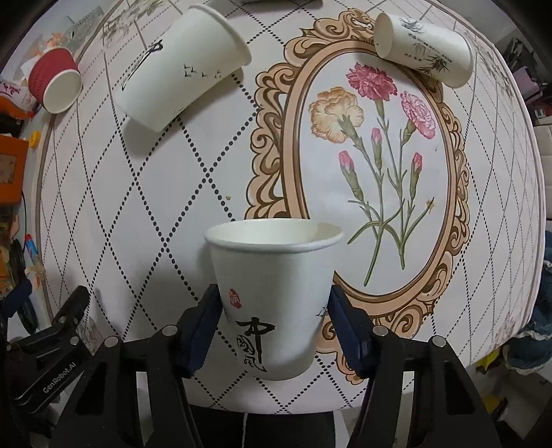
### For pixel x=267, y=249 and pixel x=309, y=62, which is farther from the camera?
Pixel x=309, y=62

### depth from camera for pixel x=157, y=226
Around 153 millimeters

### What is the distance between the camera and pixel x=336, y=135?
Around 146 millimeters

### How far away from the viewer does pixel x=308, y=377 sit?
Around 162 millimeters

